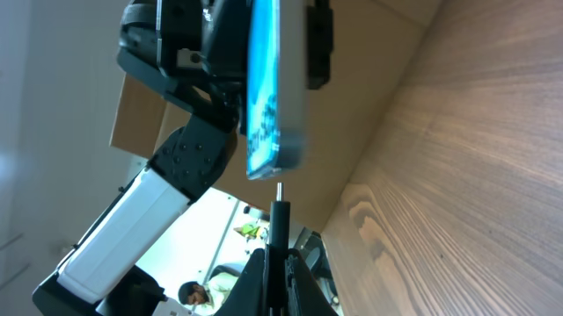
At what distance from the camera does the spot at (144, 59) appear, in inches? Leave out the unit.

9.4

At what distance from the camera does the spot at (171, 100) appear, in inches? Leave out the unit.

9.7

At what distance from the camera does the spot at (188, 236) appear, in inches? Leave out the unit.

123.9

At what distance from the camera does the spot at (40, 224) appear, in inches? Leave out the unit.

116.7

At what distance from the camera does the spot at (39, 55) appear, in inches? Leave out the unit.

98.5

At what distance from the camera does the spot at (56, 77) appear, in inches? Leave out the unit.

101.0

